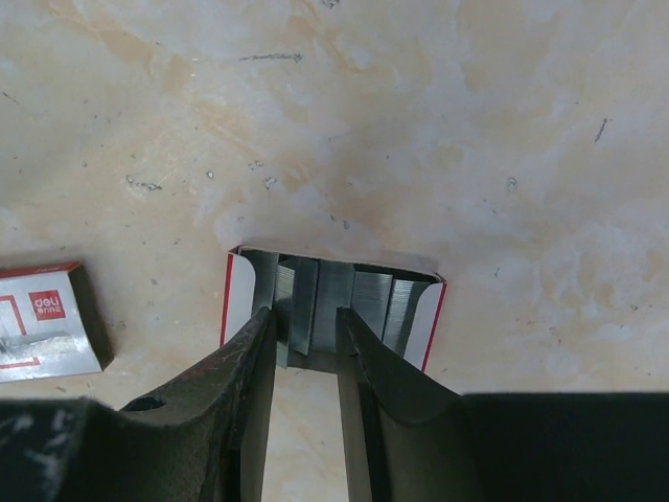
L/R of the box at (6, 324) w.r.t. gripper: left
